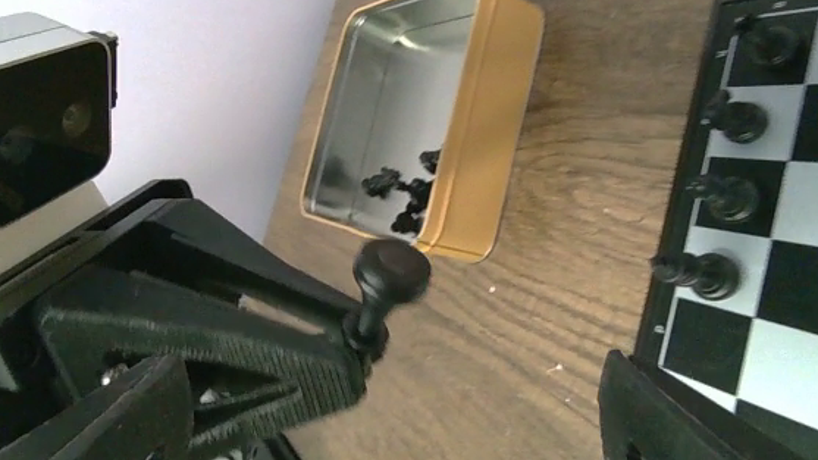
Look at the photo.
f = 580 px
how wide the tiny black pawn at (742,121) is?
Options: 1.5 cm | 13.0 cm | 6.4 cm | 3.1 cm
=> 1.5 cm
Depth reading at the tiny black pawn at (742,121)?
Options: 61.1 cm | 37.5 cm | 23.0 cm
=> 23.0 cm
